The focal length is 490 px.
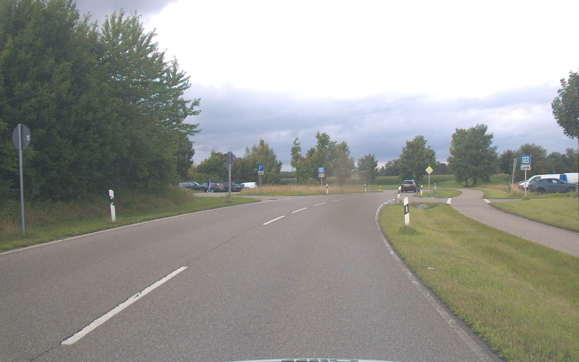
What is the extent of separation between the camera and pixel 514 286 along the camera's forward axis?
7.32 metres

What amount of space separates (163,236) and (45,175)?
26.1ft

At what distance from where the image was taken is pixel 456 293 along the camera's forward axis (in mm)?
6510

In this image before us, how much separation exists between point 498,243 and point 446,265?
4531mm

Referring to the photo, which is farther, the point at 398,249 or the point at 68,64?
the point at 68,64

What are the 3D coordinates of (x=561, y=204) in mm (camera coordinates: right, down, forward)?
(12744, 1219, 23176)

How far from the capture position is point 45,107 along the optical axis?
1719 cm

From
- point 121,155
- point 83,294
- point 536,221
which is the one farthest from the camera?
point 121,155

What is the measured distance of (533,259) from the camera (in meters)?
9.98

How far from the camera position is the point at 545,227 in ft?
55.9

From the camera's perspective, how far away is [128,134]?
72.0ft

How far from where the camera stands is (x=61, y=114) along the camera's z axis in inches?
701

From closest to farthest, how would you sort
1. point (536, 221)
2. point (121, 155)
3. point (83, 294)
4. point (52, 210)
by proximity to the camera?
point (83, 294), point (52, 210), point (536, 221), point (121, 155)

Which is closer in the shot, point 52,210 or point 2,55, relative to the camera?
point 2,55

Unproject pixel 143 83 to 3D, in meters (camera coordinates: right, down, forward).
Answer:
(-7.43, -4.46, 23.99)

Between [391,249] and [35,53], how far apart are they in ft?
47.5

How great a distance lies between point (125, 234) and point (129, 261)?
4.29 metres

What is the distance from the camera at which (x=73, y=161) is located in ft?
58.5

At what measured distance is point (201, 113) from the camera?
86.0 ft

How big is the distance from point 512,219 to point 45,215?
17.7 metres

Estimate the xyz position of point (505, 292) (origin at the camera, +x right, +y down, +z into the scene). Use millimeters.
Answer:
(2922, 1504, 6727)

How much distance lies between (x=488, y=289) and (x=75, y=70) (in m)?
18.0

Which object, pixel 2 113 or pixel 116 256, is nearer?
pixel 116 256
